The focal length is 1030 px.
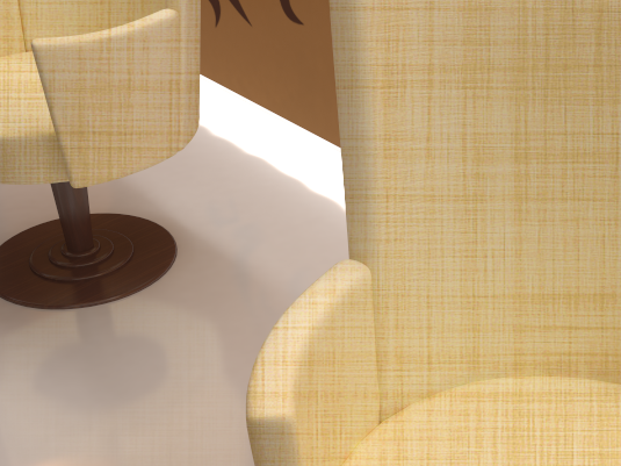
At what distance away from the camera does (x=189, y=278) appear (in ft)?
8.43

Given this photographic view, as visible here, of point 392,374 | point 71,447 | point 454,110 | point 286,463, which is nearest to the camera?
point 286,463

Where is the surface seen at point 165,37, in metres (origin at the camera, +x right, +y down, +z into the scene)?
(-0.30, -0.41, 2.20)

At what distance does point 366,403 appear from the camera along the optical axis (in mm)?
1294

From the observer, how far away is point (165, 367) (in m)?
2.24

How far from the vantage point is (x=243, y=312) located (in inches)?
95.4

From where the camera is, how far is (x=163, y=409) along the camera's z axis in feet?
6.94

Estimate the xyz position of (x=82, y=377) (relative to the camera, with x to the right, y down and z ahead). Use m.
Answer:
(-0.49, 0.31, 2.23)

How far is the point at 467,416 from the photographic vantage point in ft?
4.34

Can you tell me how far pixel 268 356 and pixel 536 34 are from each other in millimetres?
499

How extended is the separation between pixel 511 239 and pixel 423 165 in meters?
0.17

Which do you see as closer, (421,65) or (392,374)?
(421,65)

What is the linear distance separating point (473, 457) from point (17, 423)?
3.81 ft

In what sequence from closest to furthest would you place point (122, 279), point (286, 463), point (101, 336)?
point (286, 463) < point (101, 336) < point (122, 279)

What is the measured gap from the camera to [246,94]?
11.0 ft

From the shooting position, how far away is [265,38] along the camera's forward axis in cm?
314

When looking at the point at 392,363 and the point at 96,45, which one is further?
the point at 96,45

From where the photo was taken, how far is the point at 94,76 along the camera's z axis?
6.96ft

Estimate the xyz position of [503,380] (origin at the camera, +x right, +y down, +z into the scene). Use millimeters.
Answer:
(263, 201, 1387)

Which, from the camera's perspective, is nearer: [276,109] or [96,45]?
[96,45]

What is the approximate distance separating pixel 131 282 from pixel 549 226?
144 cm

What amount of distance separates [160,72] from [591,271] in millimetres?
1195

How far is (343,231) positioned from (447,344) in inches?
55.0
